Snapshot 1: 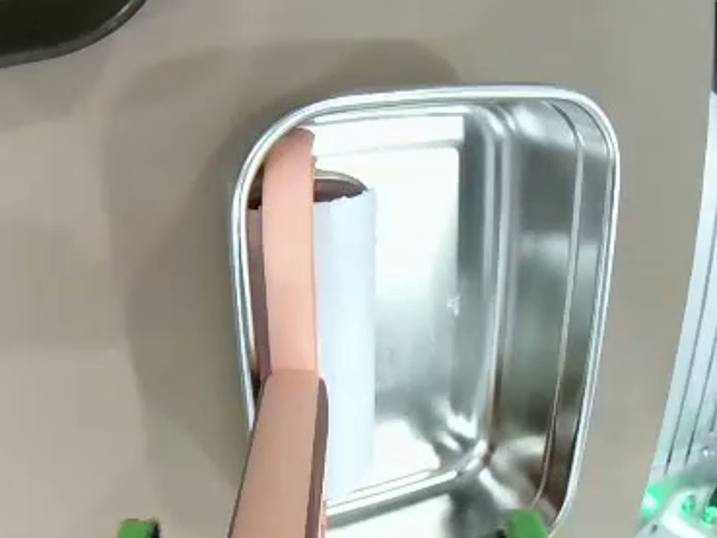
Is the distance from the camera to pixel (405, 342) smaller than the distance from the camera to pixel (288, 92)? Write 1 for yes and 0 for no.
0
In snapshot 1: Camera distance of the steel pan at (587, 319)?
Looking through the camera, the steel pan at (587, 319) is about 239 millimeters away.
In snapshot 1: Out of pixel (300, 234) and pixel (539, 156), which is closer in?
Measured from the camera, the closer of pixel (300, 234) and pixel (539, 156) is pixel (300, 234).
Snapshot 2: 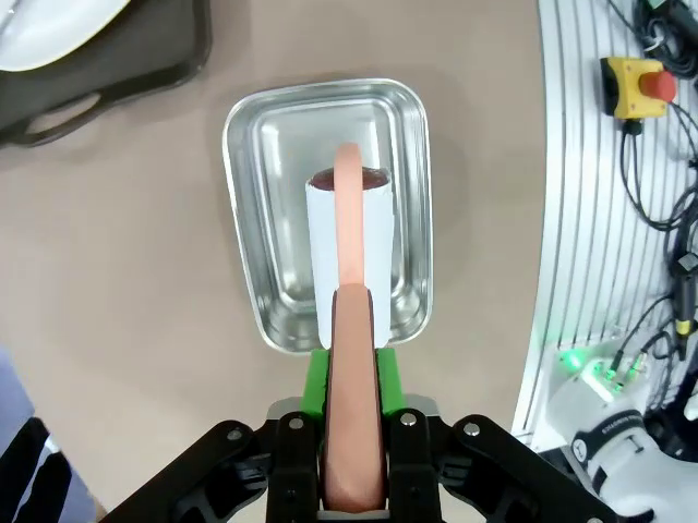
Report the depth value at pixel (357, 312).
The camera sees pixel (357, 312) at a depth of 151 millimeters.
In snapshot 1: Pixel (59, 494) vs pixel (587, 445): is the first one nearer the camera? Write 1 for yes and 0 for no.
1
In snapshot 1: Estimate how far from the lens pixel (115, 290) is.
Pixel (115, 290) has a depth from the camera of 221 millimeters.
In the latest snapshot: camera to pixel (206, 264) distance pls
The depth of pixel (206, 264) is 313 millimeters.
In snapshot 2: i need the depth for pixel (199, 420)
The camera is separated from pixel (199, 420) by 377 millimeters.
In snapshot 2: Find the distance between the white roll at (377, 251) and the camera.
The estimated depth of the white roll at (377, 251) from the camera is 188 millimeters.
